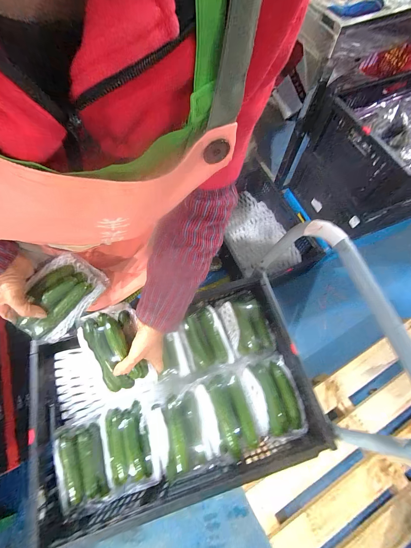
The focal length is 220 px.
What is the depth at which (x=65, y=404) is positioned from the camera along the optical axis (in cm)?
52.2

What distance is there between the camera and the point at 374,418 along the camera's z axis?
3.127 ft

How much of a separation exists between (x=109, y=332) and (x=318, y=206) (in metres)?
1.020

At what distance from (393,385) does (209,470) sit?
0.889 metres

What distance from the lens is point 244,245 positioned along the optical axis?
1214mm

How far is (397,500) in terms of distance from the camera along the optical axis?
0.809m

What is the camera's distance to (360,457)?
845 mm

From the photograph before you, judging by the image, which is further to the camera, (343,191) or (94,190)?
(343,191)

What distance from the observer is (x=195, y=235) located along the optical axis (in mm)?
327

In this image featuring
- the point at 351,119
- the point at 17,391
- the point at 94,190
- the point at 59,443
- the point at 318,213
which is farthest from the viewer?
the point at 318,213

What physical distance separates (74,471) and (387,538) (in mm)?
1127

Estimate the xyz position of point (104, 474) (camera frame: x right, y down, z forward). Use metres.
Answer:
(-0.220, 0.435, 0.480)

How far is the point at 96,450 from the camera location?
1.629 feet

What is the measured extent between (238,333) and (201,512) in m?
0.848

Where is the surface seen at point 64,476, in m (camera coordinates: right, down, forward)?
(-0.287, 0.414, 0.450)

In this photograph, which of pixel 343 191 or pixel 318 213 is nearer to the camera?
pixel 343 191

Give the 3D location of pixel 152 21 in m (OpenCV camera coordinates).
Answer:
(-0.025, -0.117, 0.102)

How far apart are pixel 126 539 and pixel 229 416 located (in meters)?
0.878

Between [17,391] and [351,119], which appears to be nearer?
[351,119]

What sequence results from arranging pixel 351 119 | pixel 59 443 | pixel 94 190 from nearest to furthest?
pixel 94 190, pixel 59 443, pixel 351 119

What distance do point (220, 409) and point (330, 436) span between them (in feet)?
0.754

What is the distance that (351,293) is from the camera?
3.388 feet

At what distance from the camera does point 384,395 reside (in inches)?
36.64
